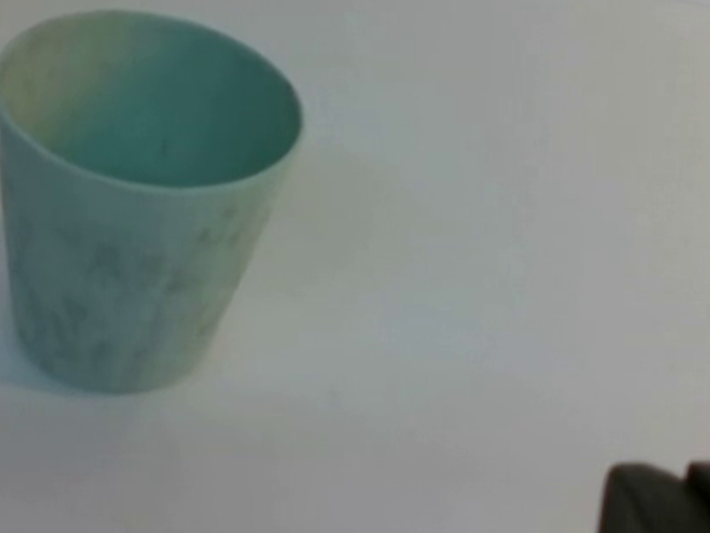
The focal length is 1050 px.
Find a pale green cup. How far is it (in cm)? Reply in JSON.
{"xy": [138, 199], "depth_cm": 24.0}
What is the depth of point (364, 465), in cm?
30.7
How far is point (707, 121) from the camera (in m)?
0.507
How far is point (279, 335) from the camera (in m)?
0.340
